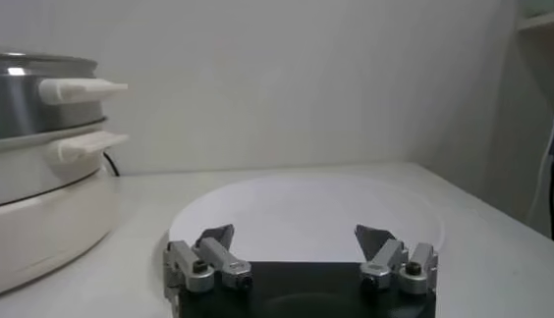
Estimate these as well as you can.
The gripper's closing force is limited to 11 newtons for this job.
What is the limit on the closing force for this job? The closing force is limited to 11 newtons.
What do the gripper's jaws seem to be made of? They seem to be made of grey metal.
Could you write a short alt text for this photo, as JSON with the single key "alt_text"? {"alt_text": "A robot gripper faces a flat white disc on a white tabletop, with a stacked pot-like appliance on the left."}
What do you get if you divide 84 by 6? Dividing 84 by 6 gives 14.
Quick one: the point at (x=64, y=148) or the point at (x=225, y=297), which is farther out from the camera? Format: JSON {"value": "point at (x=64, y=148)"}
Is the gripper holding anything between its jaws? No, there is nothing between the jaws.
Estimate the camera's range to the flat white plate at (x=306, y=209). I need it in cm. Format: JSON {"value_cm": 47.0}
